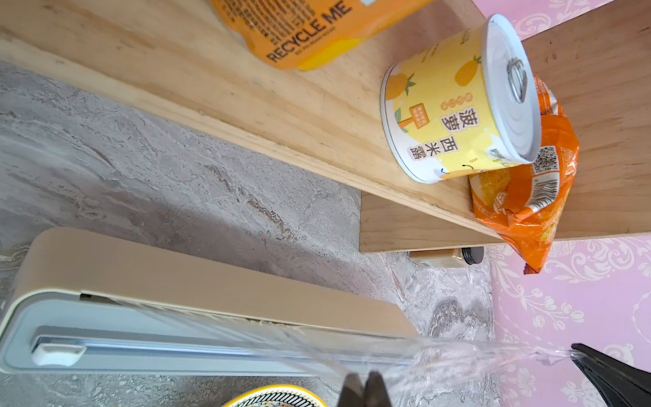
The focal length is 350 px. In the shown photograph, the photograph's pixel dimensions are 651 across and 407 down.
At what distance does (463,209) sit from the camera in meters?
0.248

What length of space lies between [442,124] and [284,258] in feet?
0.872

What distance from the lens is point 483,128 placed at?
161 millimetres

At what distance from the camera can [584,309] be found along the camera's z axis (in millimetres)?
654

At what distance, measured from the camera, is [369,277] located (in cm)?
48.4

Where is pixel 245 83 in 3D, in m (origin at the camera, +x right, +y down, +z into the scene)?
(-0.031, -0.045, 0.142)

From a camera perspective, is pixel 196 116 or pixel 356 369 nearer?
pixel 196 116

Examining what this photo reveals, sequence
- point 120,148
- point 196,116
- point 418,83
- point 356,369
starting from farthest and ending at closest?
point 120,148 > point 356,369 > point 418,83 > point 196,116

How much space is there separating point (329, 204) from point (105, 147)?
23.9cm

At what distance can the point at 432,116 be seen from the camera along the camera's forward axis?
0.575 ft

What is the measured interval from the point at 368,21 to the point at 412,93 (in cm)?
7.8

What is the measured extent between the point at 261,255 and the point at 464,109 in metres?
0.273

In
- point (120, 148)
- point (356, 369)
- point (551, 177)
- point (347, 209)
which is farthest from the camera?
point (347, 209)

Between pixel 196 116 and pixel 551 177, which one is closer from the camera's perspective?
pixel 196 116

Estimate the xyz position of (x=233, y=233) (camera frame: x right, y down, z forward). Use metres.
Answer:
(-0.089, 0.027, 0.365)

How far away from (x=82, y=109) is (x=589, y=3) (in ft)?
1.775

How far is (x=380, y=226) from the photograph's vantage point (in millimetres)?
456

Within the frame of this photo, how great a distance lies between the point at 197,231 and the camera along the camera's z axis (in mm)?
343

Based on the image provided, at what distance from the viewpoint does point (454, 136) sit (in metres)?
0.172

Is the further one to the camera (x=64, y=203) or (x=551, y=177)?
(x=64, y=203)

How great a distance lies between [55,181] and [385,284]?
1.244 feet

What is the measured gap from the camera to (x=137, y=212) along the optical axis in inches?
12.32

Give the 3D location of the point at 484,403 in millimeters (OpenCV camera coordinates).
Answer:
(298, 348, 641)
